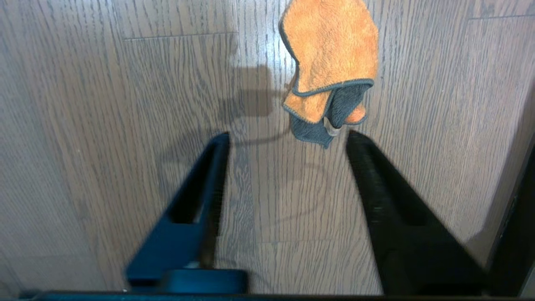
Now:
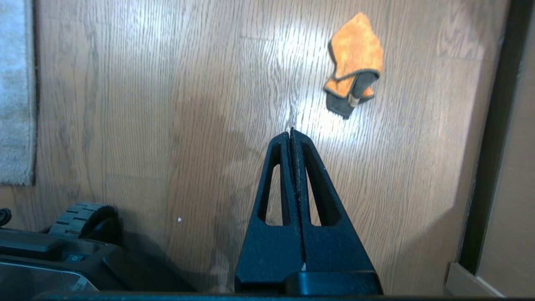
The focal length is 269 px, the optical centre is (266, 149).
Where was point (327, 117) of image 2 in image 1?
[294, 146]
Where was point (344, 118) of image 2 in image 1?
[321, 147]
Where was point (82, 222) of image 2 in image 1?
out of view
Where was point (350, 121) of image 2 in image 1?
[331, 149]
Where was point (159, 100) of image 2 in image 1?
[34, 159]
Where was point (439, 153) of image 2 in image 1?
[466, 168]
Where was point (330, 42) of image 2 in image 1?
[282, 23]
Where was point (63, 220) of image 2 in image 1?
out of view
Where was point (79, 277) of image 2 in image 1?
out of view
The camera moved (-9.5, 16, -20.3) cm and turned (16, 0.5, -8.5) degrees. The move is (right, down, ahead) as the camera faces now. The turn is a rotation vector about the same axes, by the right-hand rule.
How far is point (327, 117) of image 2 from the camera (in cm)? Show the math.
In image 1: (294, 146)
Lens distortion: small
Without the rotation = (294, 146) rotated by (-16, -0.5, 8.5) degrees = (287, 227)
Disparity in y = 227 - 117 = 110 px
Pixels from centre = 227 - 149 = 78 px
Depth = (focal length * move down - pixels from centre * move ahead) / disparity = (269 * 16 - 78 * (-20.3)) / 110 = (4304 - (-1583.4)) / 110 = 5887.4 / 110 = 53.5 cm
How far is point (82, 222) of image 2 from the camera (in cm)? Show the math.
In image 1: out of view, so can't triangulate
Depth by eye ~ 45.0 cm
